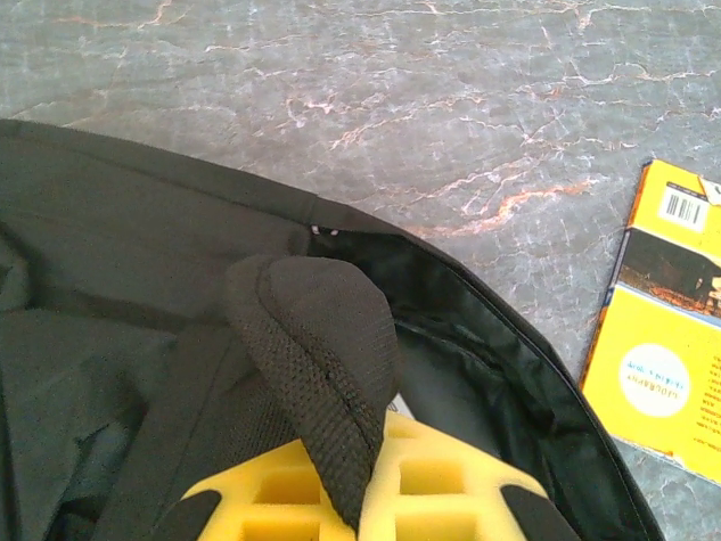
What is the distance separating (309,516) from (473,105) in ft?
1.21

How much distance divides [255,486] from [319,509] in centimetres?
1.2

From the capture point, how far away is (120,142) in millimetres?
303

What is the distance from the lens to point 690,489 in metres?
0.32

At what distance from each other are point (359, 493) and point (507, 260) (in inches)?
11.95

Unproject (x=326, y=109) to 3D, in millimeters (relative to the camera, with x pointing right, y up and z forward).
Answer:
(-28, 129, 359)

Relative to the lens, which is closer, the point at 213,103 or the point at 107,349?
the point at 107,349

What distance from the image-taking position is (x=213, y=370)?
260mm

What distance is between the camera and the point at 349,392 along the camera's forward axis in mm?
71

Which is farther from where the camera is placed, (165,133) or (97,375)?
(165,133)

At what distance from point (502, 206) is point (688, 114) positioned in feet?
0.64

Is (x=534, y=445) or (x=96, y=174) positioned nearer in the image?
(x=534, y=445)

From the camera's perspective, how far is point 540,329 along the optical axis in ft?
1.09

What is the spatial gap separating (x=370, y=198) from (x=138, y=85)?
206mm

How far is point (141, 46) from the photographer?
35.9cm

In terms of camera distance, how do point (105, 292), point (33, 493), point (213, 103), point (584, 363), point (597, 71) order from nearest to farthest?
point (33, 493), point (105, 292), point (584, 363), point (213, 103), point (597, 71)

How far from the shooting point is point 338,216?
288 millimetres

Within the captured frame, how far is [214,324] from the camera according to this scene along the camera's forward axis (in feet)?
0.90

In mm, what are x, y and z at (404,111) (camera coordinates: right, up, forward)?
(36, 130, 365)

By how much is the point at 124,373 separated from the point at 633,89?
454mm

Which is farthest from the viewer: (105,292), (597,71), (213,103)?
(597,71)

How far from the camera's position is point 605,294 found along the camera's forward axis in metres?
0.34

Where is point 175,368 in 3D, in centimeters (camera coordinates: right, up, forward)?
(-10.9, -5.8, 26.3)
